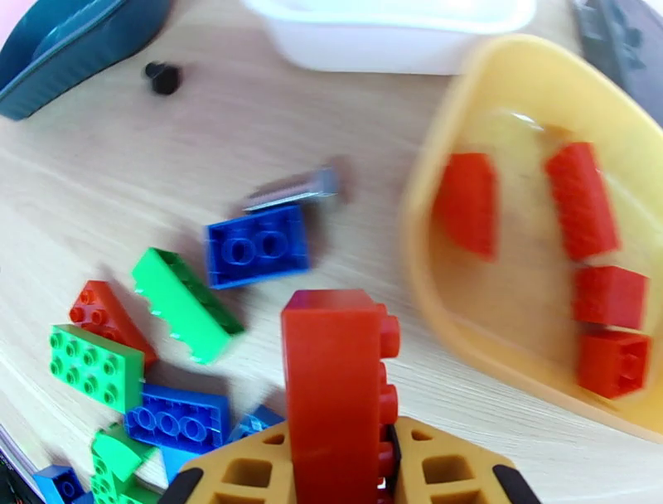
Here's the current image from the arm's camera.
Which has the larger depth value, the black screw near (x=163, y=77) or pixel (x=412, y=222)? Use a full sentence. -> In terms of distance to the camera, between the black screw near (x=163, y=77) and pixel (x=412, y=222) the larger belongs to the black screw near (x=163, y=77).
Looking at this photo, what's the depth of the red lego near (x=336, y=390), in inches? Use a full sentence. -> From the lens, the red lego near (x=336, y=390) is about 2.6in away.
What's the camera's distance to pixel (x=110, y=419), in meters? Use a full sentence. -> Seen from the camera, pixel (x=110, y=419) lies at a depth of 0.177m.
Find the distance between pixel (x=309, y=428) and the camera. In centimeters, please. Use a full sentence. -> Measured from the camera, pixel (x=309, y=428) is 6.5cm away.
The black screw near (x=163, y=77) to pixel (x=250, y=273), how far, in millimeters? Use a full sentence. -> Between the black screw near (x=163, y=77) and pixel (x=250, y=273), the distance is 147mm.
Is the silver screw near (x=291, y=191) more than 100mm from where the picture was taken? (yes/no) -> Yes
